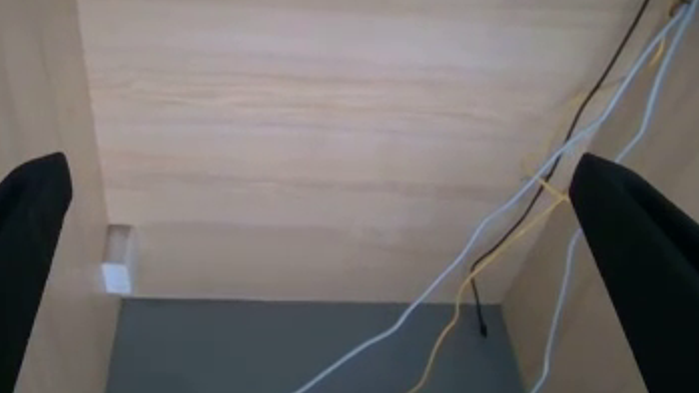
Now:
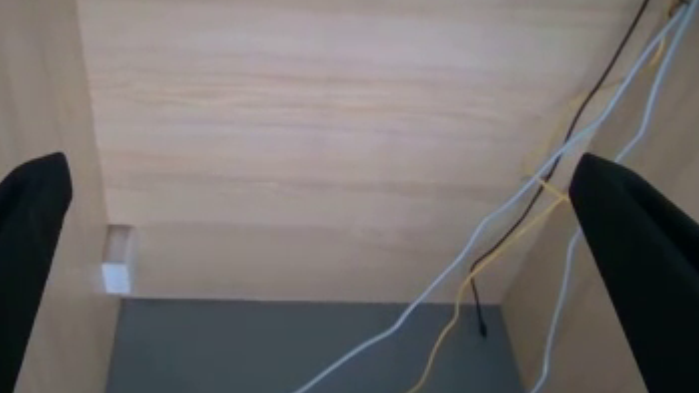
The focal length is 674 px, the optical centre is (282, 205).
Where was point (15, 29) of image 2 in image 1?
[14, 29]
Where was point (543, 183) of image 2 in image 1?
[543, 183]
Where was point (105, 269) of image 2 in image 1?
[105, 269]
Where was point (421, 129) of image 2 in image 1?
[422, 129]
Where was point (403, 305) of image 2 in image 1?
[403, 305]
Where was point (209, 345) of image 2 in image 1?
[209, 345]
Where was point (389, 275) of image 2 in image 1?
[389, 275]
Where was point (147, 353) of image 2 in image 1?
[147, 353]
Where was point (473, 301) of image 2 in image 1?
[473, 301]
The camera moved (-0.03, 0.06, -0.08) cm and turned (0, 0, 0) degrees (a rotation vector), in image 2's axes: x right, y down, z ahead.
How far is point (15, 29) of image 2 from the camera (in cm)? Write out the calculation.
Same point in image 1: (14, 29)
Lens distortion: small
Without the rotation = (14, 29) rotated by (0, 0, 0) degrees = (14, 29)
Parallax in x = 14 - 15 = -1 px, too small to triangulate
Estimated depth ≈ 56.8 cm
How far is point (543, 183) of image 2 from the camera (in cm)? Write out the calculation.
Same point in image 1: (543, 183)
Lens distortion: small
Without the rotation = (543, 183) rotated by (0, 0, 0) degrees = (543, 183)
Parallax in x = 543 - 543 = 0 px, too small to triangulate
Estimated depth ≈ 101.2 cm
